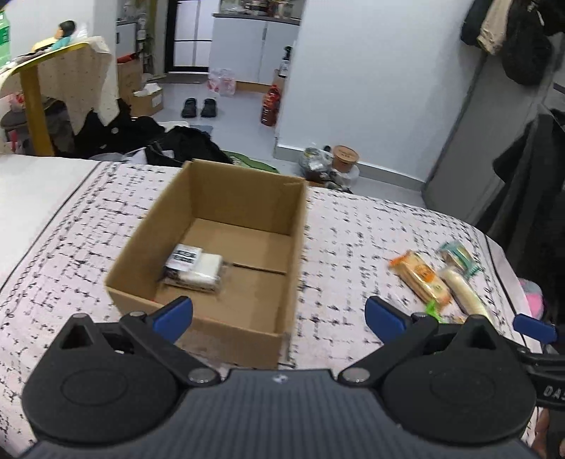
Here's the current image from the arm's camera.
Which is the more faraway one, the spot at [423, 90] or the open cardboard box at pixel [244, 198]?
[1] the spot at [423, 90] [2] the open cardboard box at pixel [244, 198]
1
What distance separates the orange cracker pack at pixel [420, 277] from the camera?
[1] 65.9 cm [2] 31.8 cm [3] 15.3 cm [4] 7.4 cm
2
how far away is the spot at [364, 62] from the camera in this shot
[1] 215.7 cm [2] 46.5 cm [3] 100.1 cm [4] 21.6 cm
3
In this picture, how far from the camera is the patterned bedspread at pixel [71, 230]?
[1] 66.6 cm [2] 46.0 cm [3] 31.8 cm [4] 21.9 cm
3
Estimate depth: the spot at [187, 285].
[1] 27.8 cm [2] 59.2 cm
1
what depth is the spot at [358, 262] at
[1] 20.8 cm [2] 35.8 cm
2
At what distance from the camera does the spot at [139, 304] appear?
[1] 17.6 cm [2] 32.8 cm
1
